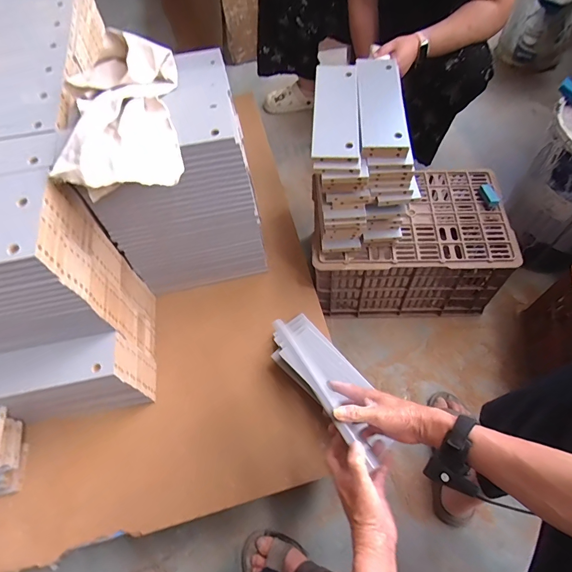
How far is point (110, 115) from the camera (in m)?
0.55
